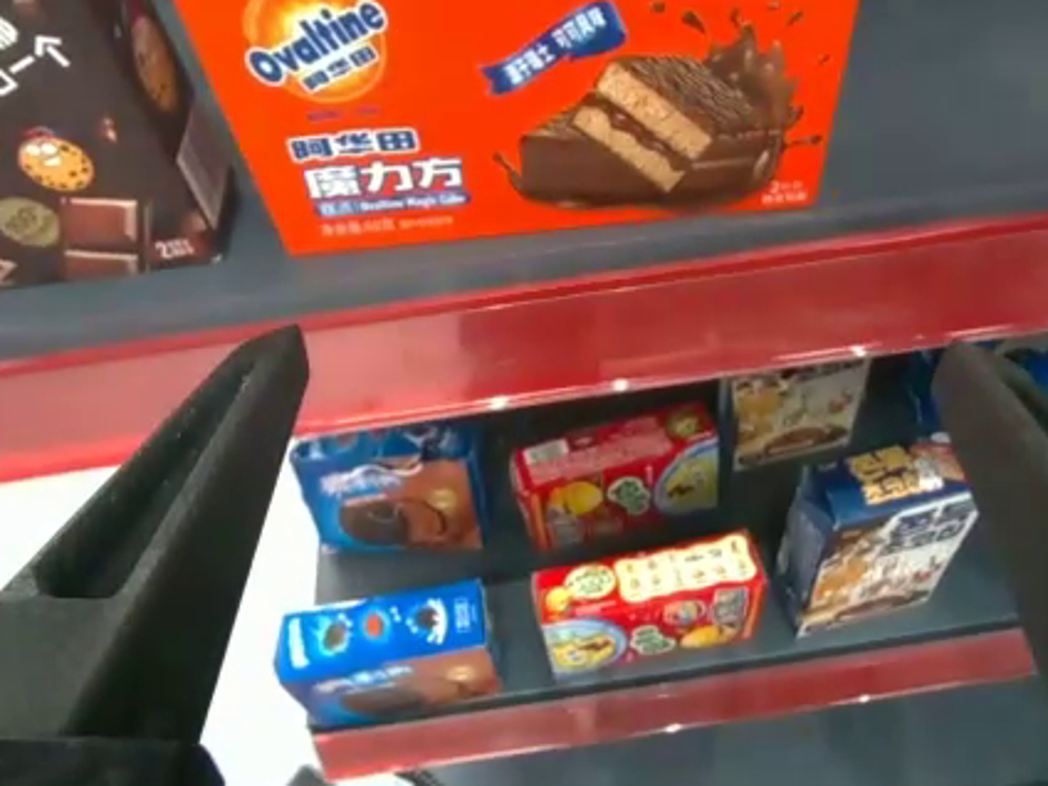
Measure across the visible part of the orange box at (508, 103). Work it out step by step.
Physical span ≈ 18.2 cm
Edges: (221, 103), (836, 103)
Span in the image = 836 - 221 = 615 px
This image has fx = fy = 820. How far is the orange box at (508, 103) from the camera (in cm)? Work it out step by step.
Distance from the camera = focal length × physical span / span in the image = 820 × 18.2 / 615 = 24.3 cm
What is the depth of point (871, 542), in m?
0.523
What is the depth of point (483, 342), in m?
0.270
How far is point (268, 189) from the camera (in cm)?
25.9
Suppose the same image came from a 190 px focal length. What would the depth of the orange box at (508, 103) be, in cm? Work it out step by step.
Distance from the camera = focal length × physical span / span in the image = 190 × 18.2 / 615 = 5.6 cm
